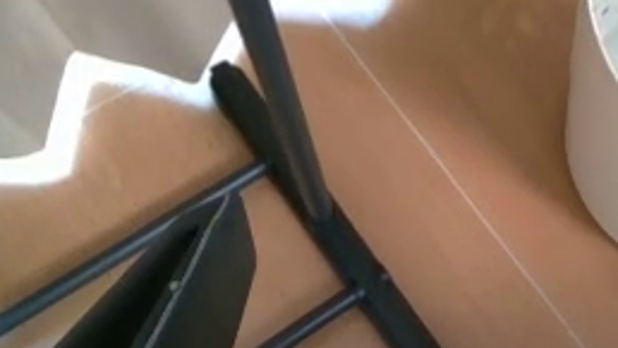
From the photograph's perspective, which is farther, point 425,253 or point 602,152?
point 425,253

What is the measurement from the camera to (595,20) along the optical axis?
0.513m

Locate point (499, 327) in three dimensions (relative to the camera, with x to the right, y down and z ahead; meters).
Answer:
(0.178, 0.144, 0.724)

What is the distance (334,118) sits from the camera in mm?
838

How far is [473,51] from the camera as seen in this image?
2.787 feet

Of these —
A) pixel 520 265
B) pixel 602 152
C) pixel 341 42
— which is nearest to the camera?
pixel 602 152

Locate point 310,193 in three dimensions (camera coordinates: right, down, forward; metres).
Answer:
(0.002, 0.016, 0.685)

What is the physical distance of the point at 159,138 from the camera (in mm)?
853

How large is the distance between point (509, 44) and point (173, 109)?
14.09 inches

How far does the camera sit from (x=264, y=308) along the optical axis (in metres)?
0.763

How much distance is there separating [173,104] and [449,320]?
361 millimetres

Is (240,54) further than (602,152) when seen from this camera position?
Yes

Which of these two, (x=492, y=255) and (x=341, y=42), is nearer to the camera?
(x=492, y=255)

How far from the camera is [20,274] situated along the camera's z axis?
81.3 cm

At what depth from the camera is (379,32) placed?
0.875 m

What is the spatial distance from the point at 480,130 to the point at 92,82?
15.83 inches

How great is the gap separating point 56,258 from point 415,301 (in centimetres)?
34.5

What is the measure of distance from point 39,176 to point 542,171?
499 mm

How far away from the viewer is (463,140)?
2.654 ft

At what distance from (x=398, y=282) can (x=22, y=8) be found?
40.9cm

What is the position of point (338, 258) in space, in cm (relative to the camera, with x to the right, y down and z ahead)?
(2.8, 7.7, 74.1)

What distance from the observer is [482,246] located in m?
0.760

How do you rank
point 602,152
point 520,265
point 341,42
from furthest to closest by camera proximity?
point 341,42, point 520,265, point 602,152
